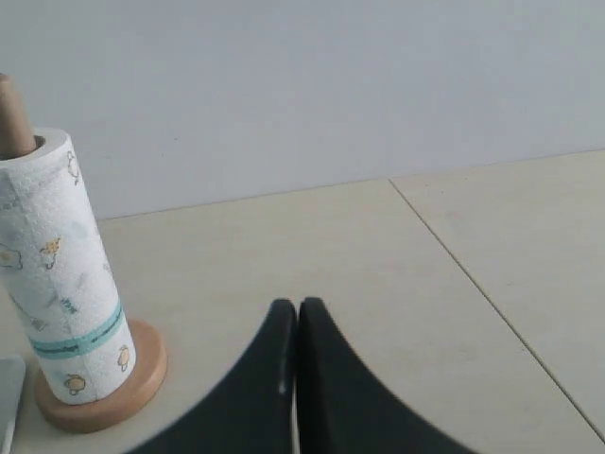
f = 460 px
distance from camera to pixel column 186, row 385: 19 in
measured distance pixel column 537, row 241 to pixel column 423, row 307: 9 in
3D dist pixel column 71, row 385 to pixel column 186, row 385: 4 in
pixel column 594, row 47 depth from viewpoint: 30 in
depth to pixel column 163, row 273: 25 in
far object pixel column 537, row 241 vs pixel column 376, row 310: pixel column 537, row 241
estimated depth of pixel column 423, row 307: 22 in
d(pixel column 376, row 310, pixel column 163, row 273): 11 in
